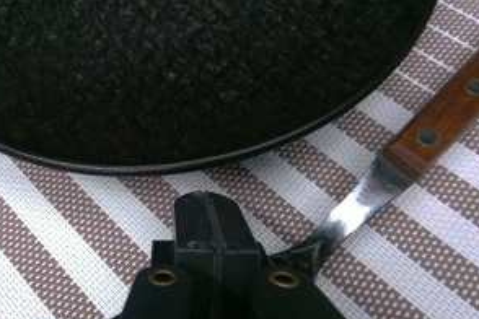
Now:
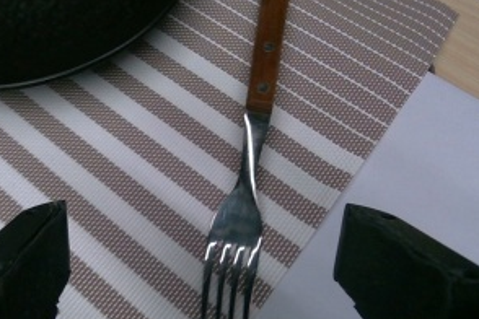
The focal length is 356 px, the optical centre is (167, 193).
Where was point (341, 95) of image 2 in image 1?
out of view
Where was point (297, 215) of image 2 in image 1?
out of view
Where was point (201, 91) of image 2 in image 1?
[432, 184]
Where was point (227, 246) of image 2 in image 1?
out of view
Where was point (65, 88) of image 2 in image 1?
[210, 162]
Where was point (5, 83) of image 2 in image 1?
[138, 165]
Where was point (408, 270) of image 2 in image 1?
on the gripper
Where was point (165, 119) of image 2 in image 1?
[375, 228]
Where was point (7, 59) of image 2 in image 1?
[133, 118]
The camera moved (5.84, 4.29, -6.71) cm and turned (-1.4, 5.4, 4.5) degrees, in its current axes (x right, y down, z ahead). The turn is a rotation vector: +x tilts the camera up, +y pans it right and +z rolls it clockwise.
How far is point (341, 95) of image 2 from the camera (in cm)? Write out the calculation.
Match in image 1: out of view, so can't triangulate
Depth: about 19.0 cm
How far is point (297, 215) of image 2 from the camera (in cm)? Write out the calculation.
Match in image 1: out of view, so can't triangulate
Depth: about 17.0 cm
